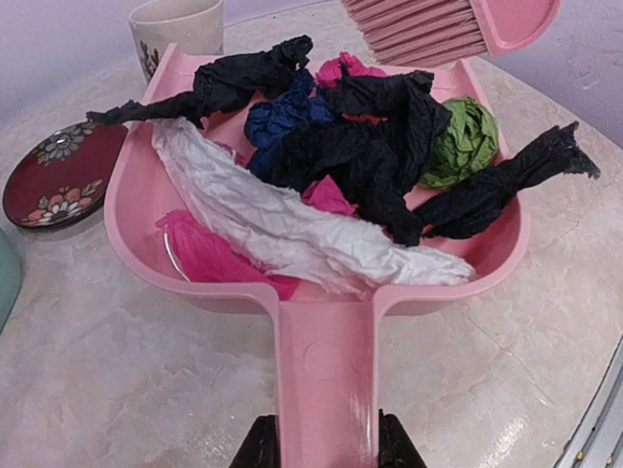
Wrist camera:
<question>quick check: the spot at (42, 261) or the spot at (288, 338) closer to cam?</question>
<answer>spot at (288, 338)</answer>
